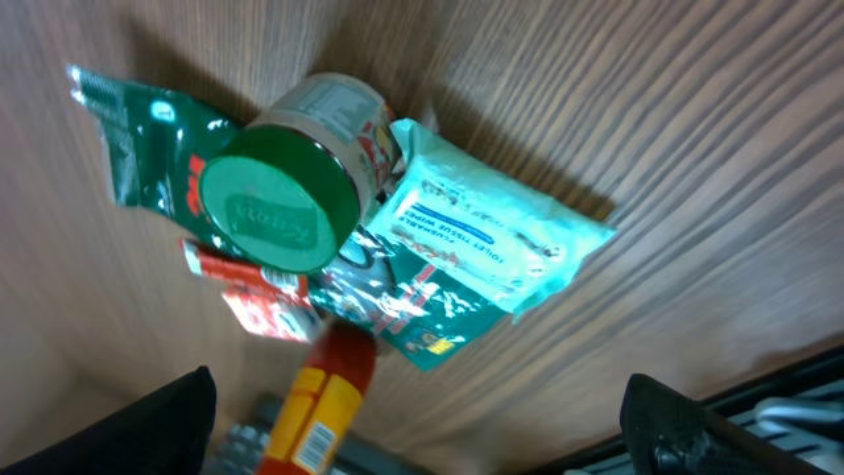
> Is the claim 'the printed barcode at pixel x=311, y=455 is nearer the camera than the green lid at pixel x=277, y=190' false?
A. no
B. yes
B.
> To put the green lid at pixel x=277, y=190 dead centre, is aiming the camera a bit more to the right the correct fix?
A. yes
B. no
B.
> If the green lid at pixel x=277, y=190 were put where the printed barcode at pixel x=311, y=455 is and the printed barcode at pixel x=311, y=455 where the green lid at pixel x=277, y=190 is, would the printed barcode at pixel x=311, y=455 be moving toward the camera?
A. no
B. yes
B.
